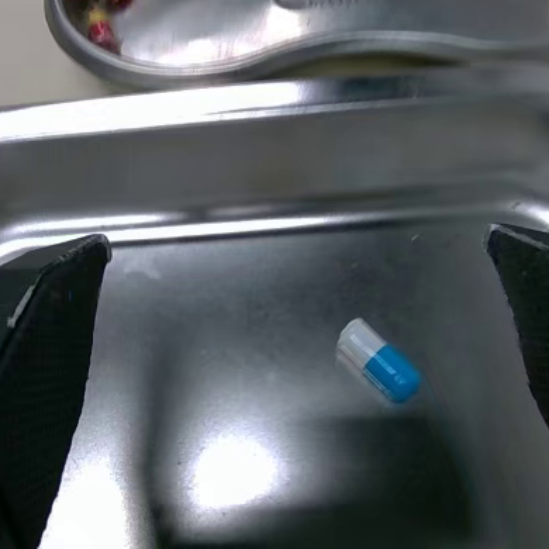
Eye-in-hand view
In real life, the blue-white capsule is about 0.8 in long.
